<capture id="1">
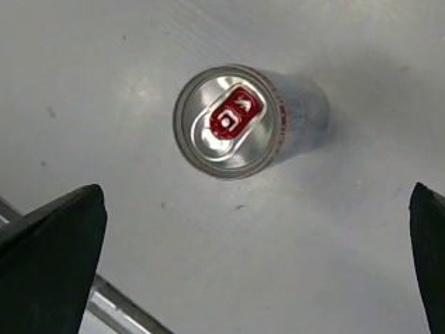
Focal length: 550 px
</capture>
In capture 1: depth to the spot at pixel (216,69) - 24.7 cm
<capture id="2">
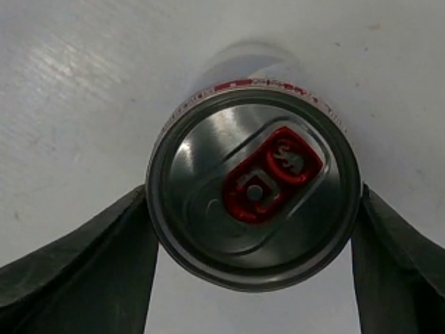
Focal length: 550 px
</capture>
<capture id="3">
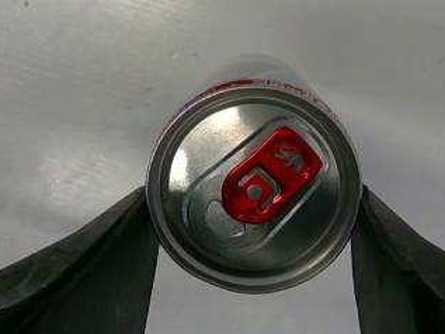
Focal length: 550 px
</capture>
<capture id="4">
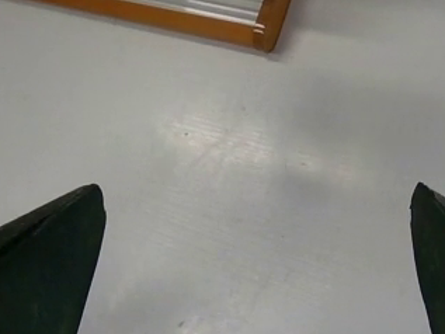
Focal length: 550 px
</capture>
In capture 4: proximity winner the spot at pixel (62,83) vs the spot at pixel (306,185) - the spot at pixel (306,185)
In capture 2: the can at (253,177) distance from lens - 13.0 cm
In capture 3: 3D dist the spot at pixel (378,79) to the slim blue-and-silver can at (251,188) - 29.0 cm
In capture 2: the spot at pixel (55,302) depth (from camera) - 8.4 cm
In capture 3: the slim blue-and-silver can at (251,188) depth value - 13.0 cm
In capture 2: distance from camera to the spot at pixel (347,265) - 28.7 cm
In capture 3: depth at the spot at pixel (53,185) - 41.5 cm
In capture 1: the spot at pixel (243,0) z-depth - 37.2 cm
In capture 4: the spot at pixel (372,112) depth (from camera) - 49.2 cm
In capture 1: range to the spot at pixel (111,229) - 42.8 cm
